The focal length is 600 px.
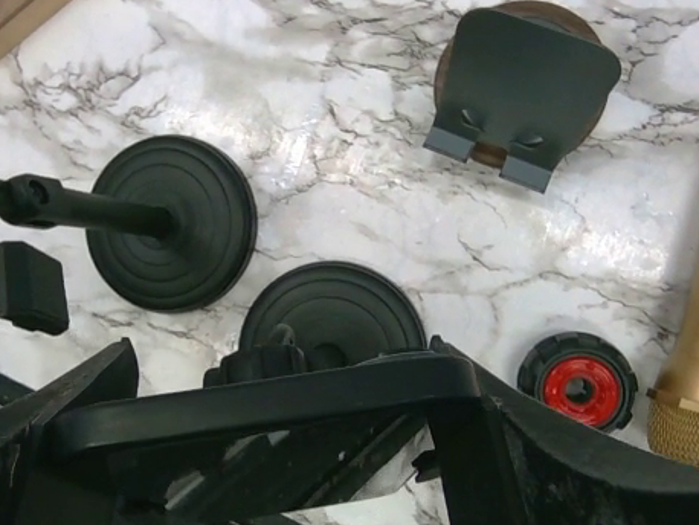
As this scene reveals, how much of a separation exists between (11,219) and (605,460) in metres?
0.23

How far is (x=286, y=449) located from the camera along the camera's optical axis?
0.11 meters

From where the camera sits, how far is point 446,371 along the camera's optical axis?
4.06 inches

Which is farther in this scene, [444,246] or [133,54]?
[133,54]

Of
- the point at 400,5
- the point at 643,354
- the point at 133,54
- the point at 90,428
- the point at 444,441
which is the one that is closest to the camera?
the point at 90,428

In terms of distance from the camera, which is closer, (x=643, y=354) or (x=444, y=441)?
(x=444, y=441)

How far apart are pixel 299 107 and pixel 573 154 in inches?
6.33

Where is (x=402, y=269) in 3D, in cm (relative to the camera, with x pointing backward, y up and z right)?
(-35.8, -0.4, 3.1)

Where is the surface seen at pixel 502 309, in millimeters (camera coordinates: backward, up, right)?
(-350, -27, 87)

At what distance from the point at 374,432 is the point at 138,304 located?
11.81 inches

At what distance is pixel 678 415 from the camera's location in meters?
0.30

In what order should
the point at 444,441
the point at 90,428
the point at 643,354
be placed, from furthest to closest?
the point at 643,354, the point at 444,441, the point at 90,428

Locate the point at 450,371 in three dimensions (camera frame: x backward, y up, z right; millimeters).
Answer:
(-103, -19, 17)

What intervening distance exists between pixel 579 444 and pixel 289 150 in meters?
0.31

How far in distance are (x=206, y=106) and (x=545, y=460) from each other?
344 mm

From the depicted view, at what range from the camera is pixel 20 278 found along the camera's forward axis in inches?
6.66

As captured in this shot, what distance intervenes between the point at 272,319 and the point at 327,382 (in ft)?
0.85

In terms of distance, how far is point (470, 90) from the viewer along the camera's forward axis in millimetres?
291

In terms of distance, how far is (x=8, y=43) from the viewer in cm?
39.2

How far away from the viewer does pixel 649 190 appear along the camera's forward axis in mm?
339

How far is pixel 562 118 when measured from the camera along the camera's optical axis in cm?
28.2

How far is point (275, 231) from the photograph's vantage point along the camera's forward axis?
14.56 inches

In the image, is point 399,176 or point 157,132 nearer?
point 399,176
